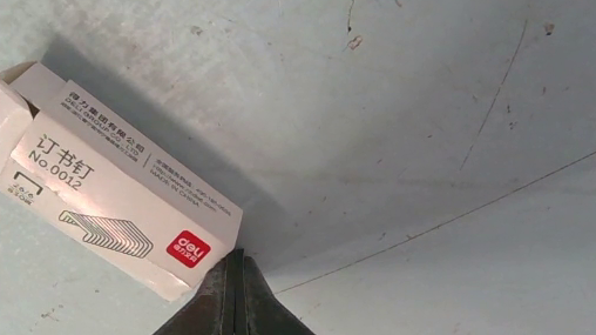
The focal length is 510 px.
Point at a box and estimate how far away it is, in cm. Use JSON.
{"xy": [65, 155], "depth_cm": 11.3}
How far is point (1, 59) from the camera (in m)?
0.120
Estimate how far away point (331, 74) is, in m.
0.111
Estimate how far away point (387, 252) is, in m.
0.140
